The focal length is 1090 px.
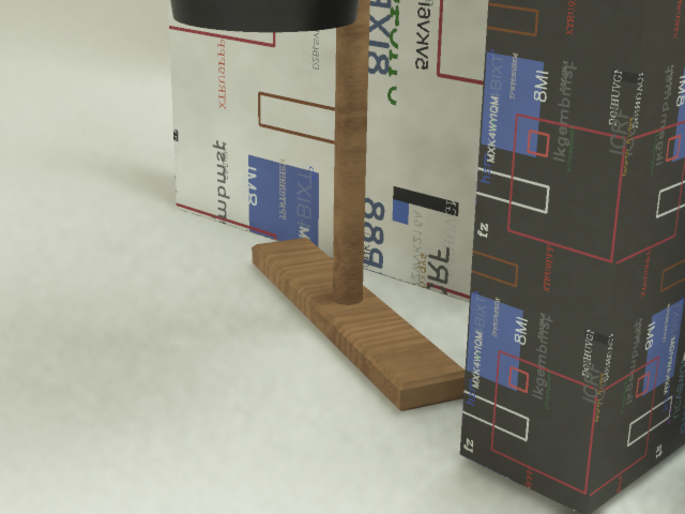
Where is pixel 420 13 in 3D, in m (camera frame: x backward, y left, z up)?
(-0.471, -0.034, 0.105)

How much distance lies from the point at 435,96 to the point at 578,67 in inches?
7.21

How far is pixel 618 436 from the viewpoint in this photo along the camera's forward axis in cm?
33.5

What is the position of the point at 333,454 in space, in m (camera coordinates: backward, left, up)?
(-0.373, 0.003, -0.068)

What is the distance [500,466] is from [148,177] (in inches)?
14.89

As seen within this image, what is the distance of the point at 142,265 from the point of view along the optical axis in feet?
1.75

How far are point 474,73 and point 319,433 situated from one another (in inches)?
6.76

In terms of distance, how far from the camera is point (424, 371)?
0.41 meters

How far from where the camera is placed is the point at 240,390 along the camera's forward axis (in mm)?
415

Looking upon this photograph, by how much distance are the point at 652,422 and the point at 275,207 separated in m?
0.26

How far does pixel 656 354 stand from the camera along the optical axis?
340mm

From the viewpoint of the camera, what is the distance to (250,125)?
55.8 cm

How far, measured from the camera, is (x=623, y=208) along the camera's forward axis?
29.9cm

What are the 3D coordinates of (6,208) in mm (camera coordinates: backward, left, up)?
(-611, 187, 27)

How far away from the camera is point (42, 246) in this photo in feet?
1.82

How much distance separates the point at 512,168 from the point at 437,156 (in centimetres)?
16.5

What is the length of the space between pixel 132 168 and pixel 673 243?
17.01 inches

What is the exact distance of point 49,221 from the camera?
0.59m
